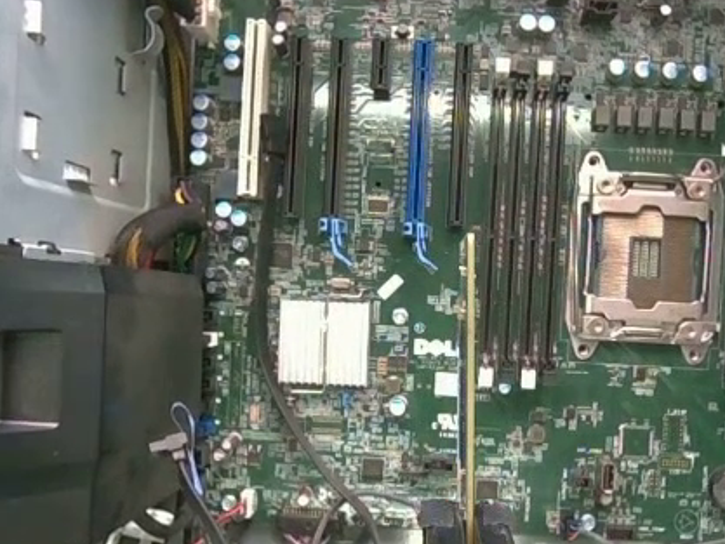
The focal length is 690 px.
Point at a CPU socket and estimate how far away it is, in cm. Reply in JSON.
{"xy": [644, 230], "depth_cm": 34.4}
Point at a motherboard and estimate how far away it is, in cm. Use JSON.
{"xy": [564, 113], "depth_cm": 34.3}
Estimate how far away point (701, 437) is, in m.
0.349
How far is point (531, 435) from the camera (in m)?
0.349
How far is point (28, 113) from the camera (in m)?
0.226
